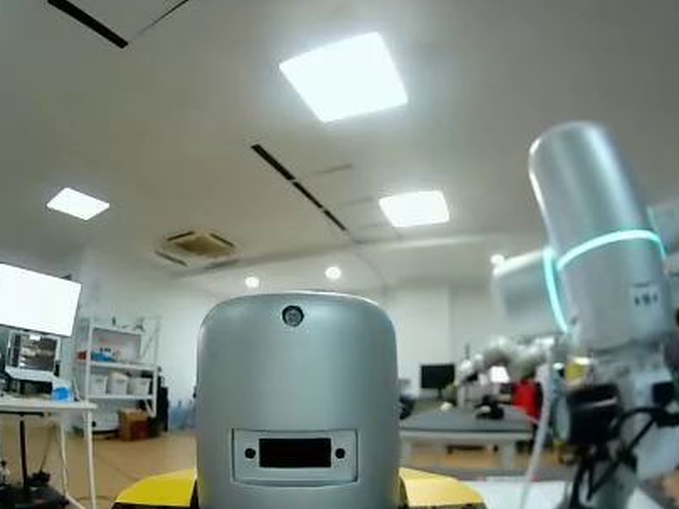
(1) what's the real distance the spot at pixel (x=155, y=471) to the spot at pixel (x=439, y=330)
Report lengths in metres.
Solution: 4.0
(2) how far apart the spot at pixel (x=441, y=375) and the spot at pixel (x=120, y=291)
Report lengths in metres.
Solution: 4.7
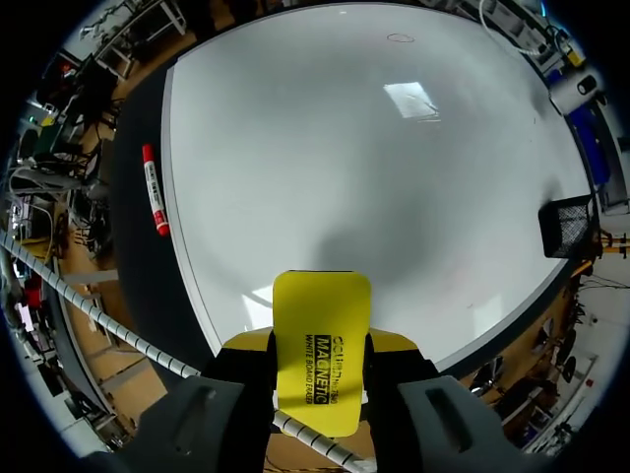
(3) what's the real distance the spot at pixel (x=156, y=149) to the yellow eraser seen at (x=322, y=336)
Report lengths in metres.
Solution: 0.3
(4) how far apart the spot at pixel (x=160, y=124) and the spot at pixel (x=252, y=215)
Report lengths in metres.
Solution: 0.2
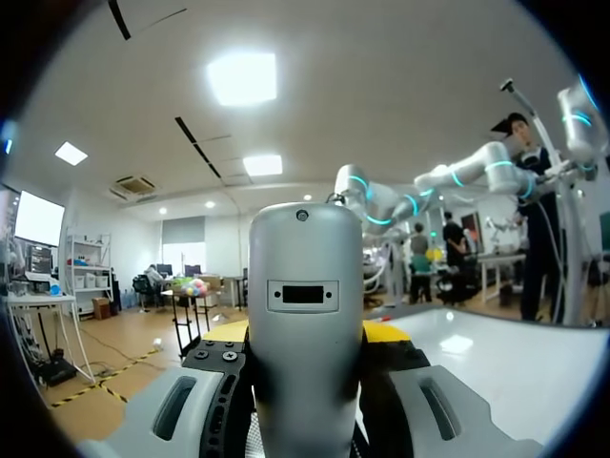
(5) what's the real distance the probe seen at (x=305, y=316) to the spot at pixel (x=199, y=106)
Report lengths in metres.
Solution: 2.4
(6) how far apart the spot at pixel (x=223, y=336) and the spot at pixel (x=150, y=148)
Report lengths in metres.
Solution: 3.2
